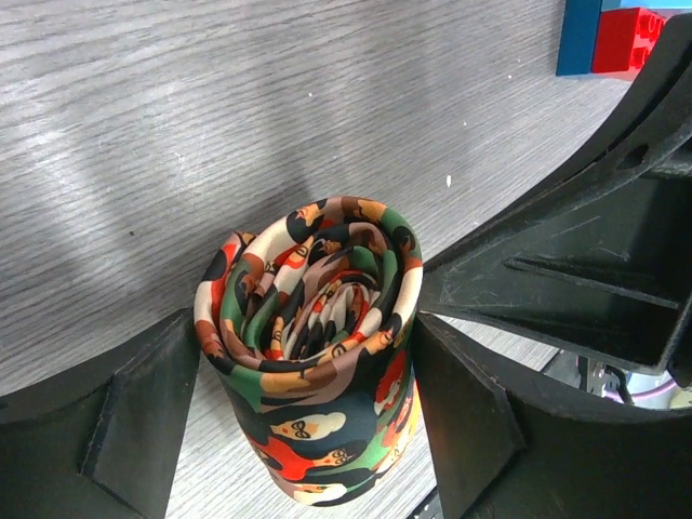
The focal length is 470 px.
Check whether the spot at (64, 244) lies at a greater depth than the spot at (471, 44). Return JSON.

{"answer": false}

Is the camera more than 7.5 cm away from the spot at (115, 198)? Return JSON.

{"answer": true}

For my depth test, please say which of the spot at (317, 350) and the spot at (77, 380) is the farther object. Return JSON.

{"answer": "spot at (317, 350)"}

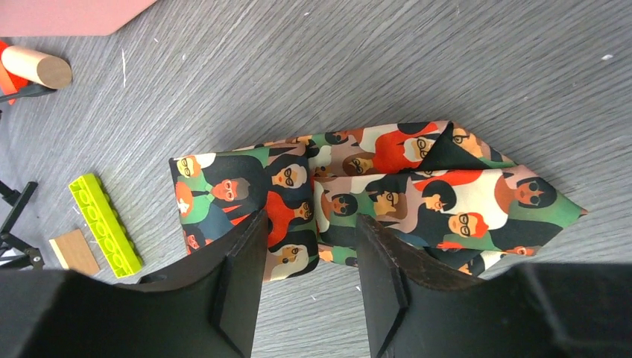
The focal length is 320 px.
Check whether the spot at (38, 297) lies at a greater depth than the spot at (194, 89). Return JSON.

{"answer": false}

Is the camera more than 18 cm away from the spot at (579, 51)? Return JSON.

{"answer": false}

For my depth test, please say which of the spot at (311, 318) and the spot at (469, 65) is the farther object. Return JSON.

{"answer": "spot at (311, 318)"}

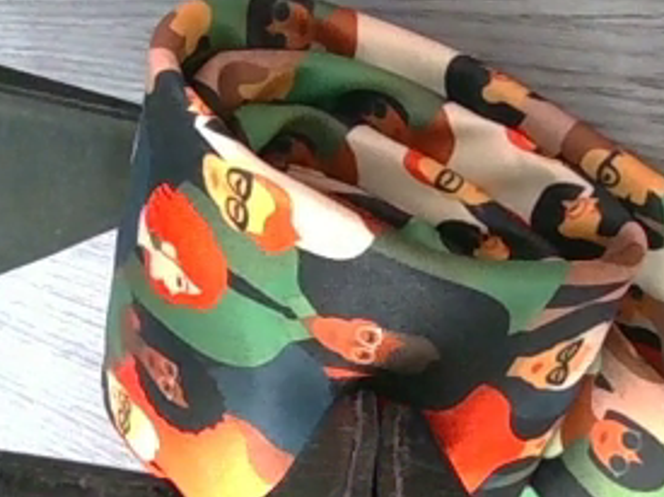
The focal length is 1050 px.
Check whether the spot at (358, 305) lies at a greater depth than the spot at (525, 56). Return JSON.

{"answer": false}

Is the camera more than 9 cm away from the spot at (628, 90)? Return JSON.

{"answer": true}

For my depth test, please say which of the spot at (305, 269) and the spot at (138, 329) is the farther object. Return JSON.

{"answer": "spot at (138, 329)"}

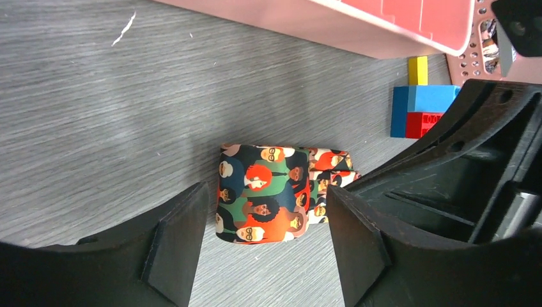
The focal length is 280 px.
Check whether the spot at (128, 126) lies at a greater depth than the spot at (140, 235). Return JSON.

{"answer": true}

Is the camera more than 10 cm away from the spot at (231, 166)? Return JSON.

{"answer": true}

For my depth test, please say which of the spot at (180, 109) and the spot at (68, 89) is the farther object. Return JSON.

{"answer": "spot at (180, 109)"}

